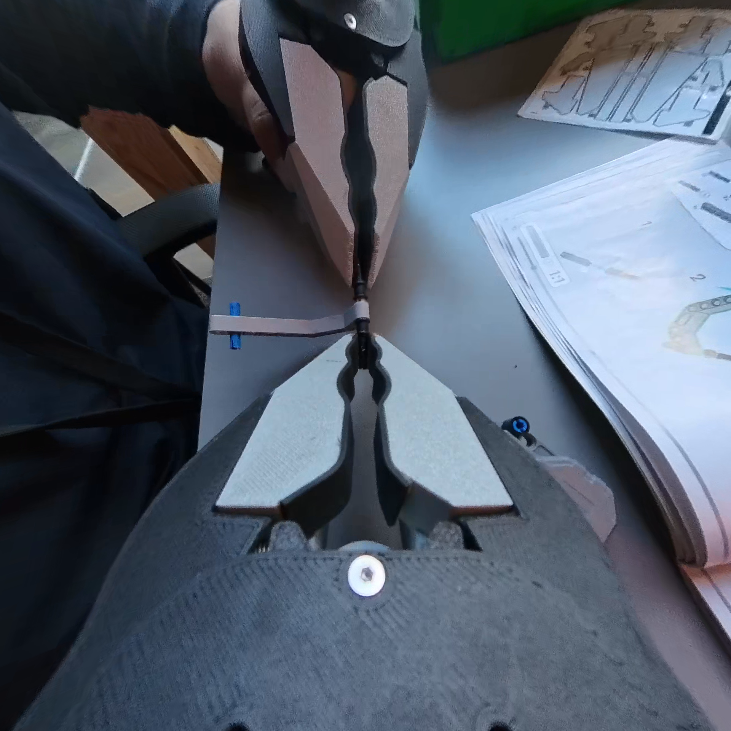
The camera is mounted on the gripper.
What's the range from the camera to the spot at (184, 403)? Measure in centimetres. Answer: About 24.4 cm
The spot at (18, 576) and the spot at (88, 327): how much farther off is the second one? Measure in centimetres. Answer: About 5.8 cm
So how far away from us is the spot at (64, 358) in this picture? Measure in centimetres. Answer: About 19.2 cm
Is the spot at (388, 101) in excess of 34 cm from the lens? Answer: No
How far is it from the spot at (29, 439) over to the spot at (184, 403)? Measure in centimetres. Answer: About 8.7 cm
